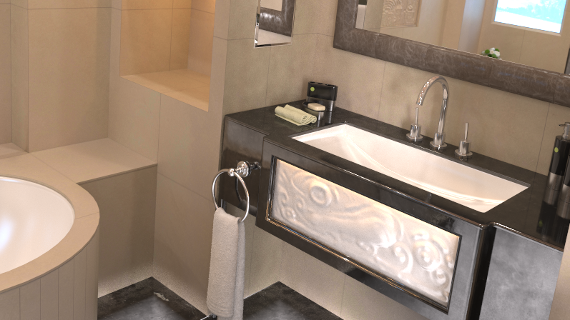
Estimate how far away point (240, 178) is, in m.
2.264
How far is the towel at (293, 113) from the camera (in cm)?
239.0
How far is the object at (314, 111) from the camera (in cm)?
246.6
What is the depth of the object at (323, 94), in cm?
255.0
